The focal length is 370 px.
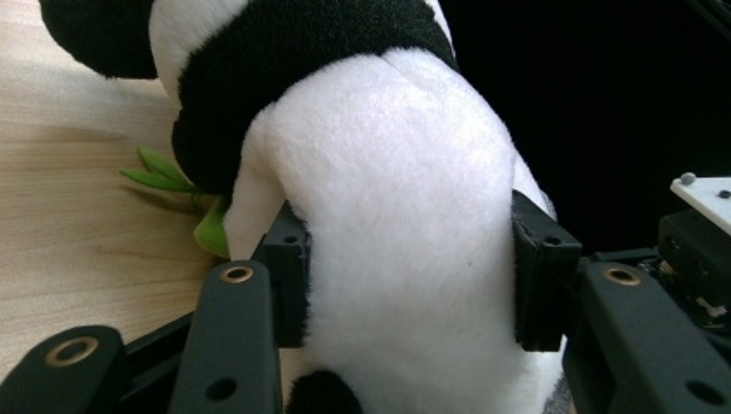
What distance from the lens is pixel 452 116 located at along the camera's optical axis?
86 mm

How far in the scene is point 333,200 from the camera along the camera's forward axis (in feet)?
0.269

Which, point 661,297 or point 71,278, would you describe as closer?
point 661,297

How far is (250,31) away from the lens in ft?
0.353

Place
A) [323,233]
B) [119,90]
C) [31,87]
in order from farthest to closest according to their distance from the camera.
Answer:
[119,90]
[31,87]
[323,233]

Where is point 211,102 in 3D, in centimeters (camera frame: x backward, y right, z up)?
(-10.1, -4.1, 2.8)

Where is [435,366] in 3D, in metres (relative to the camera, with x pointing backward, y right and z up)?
(-0.083, 0.016, -0.036)

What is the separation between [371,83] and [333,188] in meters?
0.027

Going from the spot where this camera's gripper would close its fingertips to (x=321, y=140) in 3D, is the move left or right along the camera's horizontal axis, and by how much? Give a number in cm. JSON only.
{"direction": "left", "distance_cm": 2.0}

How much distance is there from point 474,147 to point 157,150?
164 mm

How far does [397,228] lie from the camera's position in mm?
81

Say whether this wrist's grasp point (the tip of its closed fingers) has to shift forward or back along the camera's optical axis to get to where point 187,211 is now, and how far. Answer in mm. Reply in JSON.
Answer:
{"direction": "forward", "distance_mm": 67}

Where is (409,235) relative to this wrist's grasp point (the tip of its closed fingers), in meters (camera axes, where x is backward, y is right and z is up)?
(0.032, -0.001, 0.000)

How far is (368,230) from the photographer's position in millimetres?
81

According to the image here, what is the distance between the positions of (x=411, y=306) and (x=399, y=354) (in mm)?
12

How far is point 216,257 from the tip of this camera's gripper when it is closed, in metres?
0.103

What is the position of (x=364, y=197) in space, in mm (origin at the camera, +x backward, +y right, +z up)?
(-82, 0, 2)

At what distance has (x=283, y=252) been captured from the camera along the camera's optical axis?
3.01 inches

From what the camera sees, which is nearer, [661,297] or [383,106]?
[661,297]

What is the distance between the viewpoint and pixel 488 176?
0.276ft

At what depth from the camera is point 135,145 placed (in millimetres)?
180

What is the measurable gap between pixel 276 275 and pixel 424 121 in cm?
4.7

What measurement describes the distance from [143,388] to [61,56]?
19.3cm

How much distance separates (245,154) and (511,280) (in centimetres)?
7.1

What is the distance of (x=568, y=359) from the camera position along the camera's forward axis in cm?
7.4

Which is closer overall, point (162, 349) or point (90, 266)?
point (162, 349)

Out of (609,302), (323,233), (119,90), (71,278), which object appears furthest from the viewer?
(119,90)
